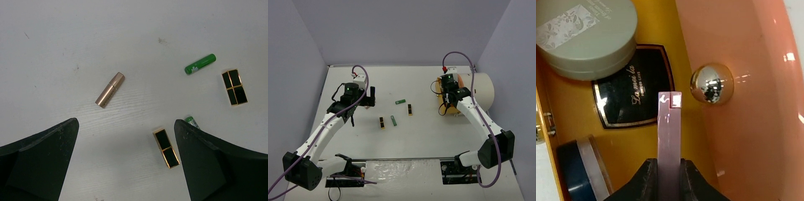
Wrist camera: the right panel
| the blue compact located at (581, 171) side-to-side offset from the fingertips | 5.5 centimeters left |
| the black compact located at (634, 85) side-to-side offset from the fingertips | 2.8 centimeters left |
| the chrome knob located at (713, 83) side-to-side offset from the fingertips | 2.2 centimeters right |
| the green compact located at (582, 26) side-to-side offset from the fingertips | 5.8 centimeters left |
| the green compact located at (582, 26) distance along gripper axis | 9.2 centimeters |
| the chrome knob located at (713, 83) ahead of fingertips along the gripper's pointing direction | 2.7 centimeters |
